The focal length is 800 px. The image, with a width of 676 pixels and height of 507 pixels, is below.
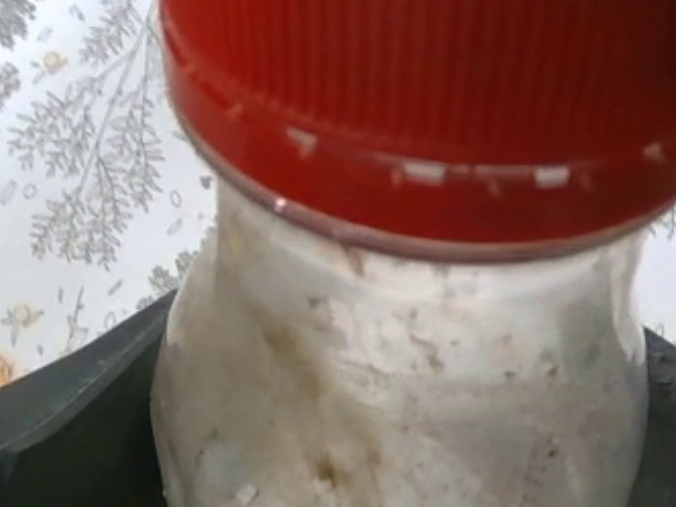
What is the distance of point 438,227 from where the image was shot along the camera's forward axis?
65mm

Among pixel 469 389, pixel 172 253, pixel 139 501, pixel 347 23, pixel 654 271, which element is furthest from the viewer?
pixel 172 253

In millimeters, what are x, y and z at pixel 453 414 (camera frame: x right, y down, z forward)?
(11, 15, 76)

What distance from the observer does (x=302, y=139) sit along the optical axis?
6.3cm

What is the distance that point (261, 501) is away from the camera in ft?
0.274

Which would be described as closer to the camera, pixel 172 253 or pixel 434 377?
pixel 434 377

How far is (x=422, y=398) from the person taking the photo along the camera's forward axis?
0.246 feet

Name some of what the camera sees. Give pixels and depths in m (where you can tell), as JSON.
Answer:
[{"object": "red cap", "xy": [414, 25], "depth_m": 0.053}, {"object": "small clear bottle", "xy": [391, 471]}]

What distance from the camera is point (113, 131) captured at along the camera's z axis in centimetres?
36.2

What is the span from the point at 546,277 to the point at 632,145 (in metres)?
0.016

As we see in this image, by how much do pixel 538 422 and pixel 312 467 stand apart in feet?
0.074

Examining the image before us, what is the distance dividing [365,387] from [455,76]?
0.106 ft

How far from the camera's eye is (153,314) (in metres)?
0.131

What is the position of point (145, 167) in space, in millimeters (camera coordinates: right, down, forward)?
(-84, -38, 355)

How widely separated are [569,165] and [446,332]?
20 mm

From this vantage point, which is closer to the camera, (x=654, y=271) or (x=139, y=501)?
(x=139, y=501)

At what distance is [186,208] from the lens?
13.67 inches

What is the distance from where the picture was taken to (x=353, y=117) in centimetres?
6.0
